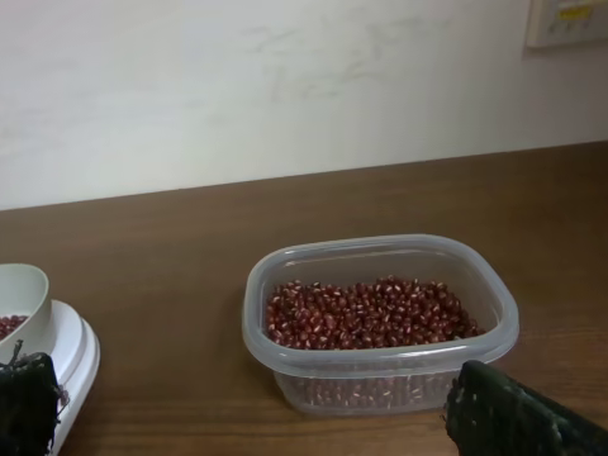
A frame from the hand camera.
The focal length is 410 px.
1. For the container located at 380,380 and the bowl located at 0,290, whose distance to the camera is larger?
The bowl.
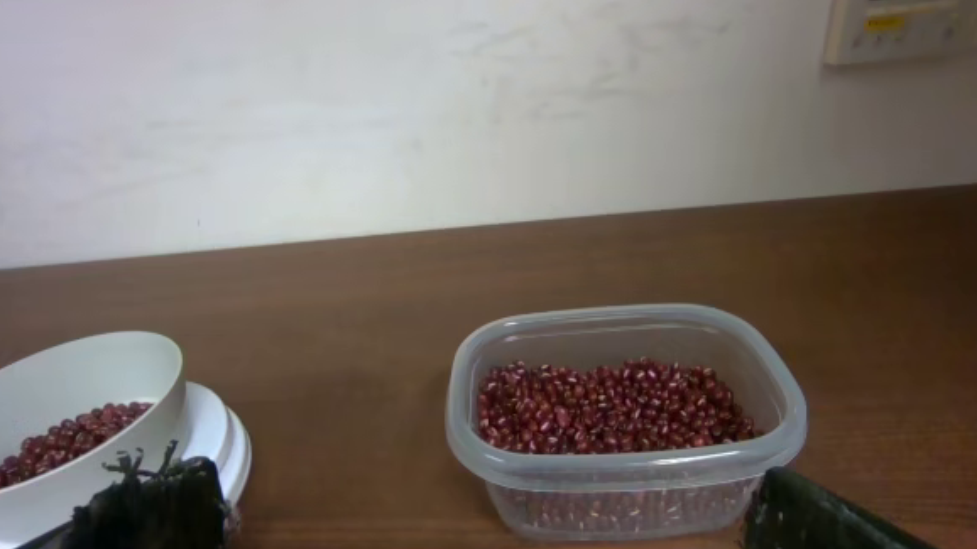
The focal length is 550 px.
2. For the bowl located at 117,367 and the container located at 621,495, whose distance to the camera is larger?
The bowl.
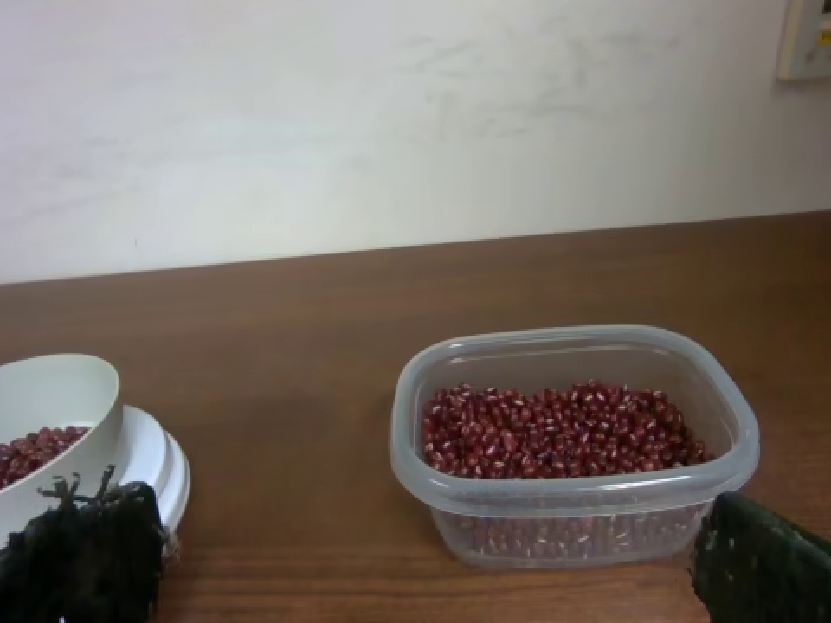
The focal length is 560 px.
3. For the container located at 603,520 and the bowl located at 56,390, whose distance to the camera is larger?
The bowl.
